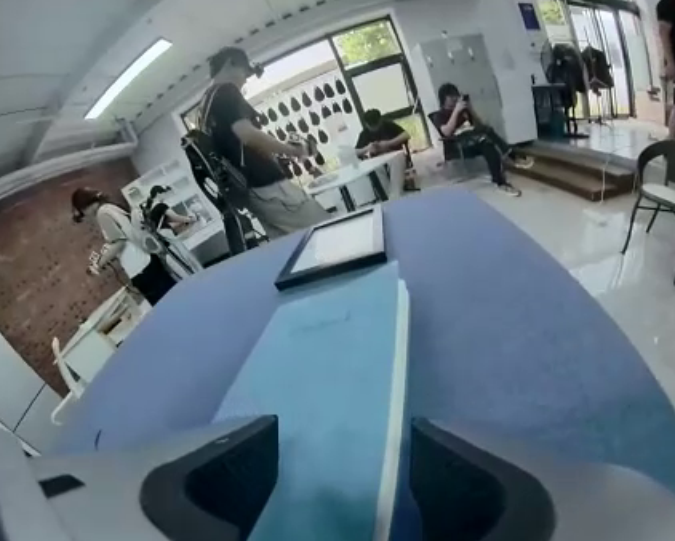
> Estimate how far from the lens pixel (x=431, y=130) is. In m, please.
3.46 m
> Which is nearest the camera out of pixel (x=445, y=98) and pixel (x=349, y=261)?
pixel (x=349, y=261)
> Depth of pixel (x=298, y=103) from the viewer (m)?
3.41 m
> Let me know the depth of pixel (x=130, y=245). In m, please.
1.55 m
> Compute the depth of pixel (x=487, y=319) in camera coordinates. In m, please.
0.16 m
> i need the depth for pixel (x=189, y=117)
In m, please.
3.44 m
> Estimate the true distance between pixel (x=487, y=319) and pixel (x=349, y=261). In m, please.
0.17 m
